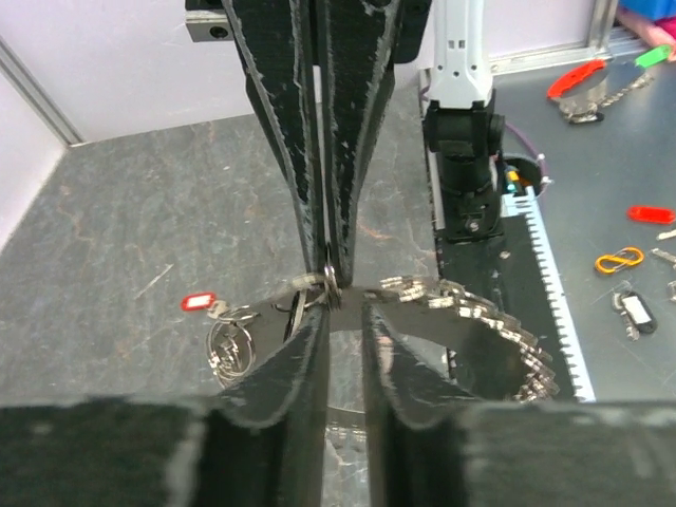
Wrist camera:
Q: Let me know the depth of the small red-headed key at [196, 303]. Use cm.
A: Approximately 59.7 centimetres.
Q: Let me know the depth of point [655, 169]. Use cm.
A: Approximately 56.2 centimetres.
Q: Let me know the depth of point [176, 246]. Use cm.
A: Approximately 67.7 centimetres.
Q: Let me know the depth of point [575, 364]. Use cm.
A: Approximately 43.9 centimetres.
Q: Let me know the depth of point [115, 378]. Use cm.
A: Approximately 55.5 centimetres.
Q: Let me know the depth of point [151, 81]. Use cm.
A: Approximately 86.4 centimetres.
